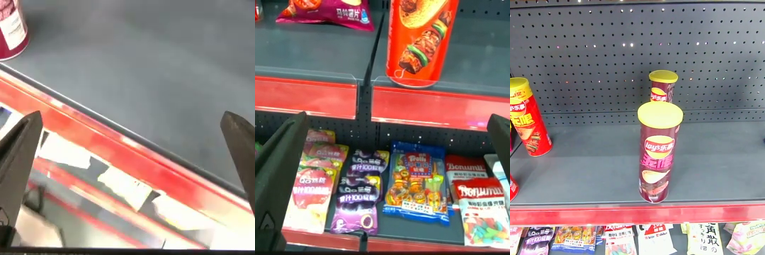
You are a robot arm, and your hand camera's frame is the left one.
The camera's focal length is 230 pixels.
Estimate depth: the point at [55, 124]. I need it in cm. Use a full sentence. -> The point at [55, 124] is at a depth of 25.2 cm.
Report the depth difference of the point at [101, 190] with respect to the red shelf lip at pixel [98, 141]. I need it in cm. Use a full sentence. -> How much farther the point at [101, 190] is than the red shelf lip at pixel [98, 141] from the camera: 37.4 cm.
What distance is the point at [57, 147] from the camera at? I need it in cm. Use a full sentence. -> The camera's distance to the point at [57, 147] comes out to 62.8 cm.
Which one is farther, camera-wise: the point at [195, 164] or the point at [47, 34]? Use a full sentence. -> Comparing the point at [195, 164] with the point at [47, 34], the object at greater depth is the point at [47, 34].
